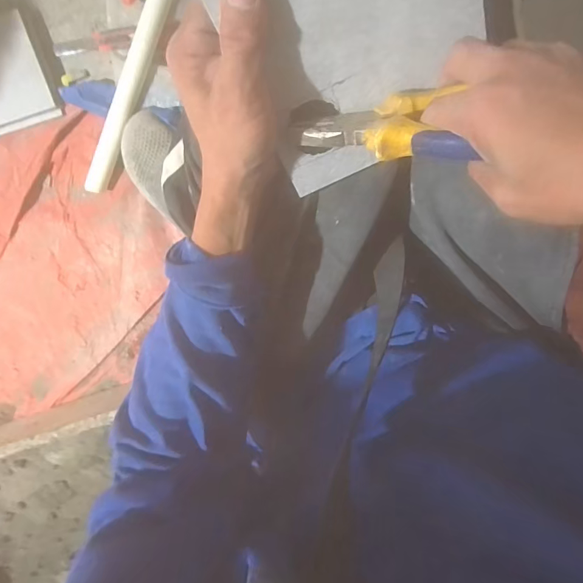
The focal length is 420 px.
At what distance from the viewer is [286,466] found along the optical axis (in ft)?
1.115

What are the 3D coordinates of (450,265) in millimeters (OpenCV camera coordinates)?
(137, -24, 349)

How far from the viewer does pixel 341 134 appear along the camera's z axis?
24.4 centimetres

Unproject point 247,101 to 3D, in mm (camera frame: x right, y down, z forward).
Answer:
(-23, -104, 219)

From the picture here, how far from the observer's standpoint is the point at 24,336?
797 mm

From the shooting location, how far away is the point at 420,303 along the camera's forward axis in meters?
0.373

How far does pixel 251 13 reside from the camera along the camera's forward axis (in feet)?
0.658

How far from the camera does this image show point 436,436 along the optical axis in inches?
11.23

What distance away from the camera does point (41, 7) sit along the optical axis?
633 mm

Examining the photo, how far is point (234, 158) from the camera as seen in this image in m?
0.244

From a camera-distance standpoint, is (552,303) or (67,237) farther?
(67,237)

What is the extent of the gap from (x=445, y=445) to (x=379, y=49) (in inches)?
9.87

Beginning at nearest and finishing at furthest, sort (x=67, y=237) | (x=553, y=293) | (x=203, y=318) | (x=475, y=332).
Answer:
1. (x=203, y=318)
2. (x=553, y=293)
3. (x=475, y=332)
4. (x=67, y=237)

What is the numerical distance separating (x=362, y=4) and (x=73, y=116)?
23.79 inches

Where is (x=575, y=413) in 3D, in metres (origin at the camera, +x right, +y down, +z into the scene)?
(0.181, 0.076, 0.265)

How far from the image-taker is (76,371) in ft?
2.642

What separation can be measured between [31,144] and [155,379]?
0.574 meters

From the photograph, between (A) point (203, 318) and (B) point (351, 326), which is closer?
(A) point (203, 318)

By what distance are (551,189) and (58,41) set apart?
75.6 centimetres

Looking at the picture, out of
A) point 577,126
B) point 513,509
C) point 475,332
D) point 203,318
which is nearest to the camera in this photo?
point 577,126

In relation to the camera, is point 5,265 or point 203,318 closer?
point 203,318

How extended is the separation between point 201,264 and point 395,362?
0.180 meters

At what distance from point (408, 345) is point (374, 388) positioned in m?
0.056
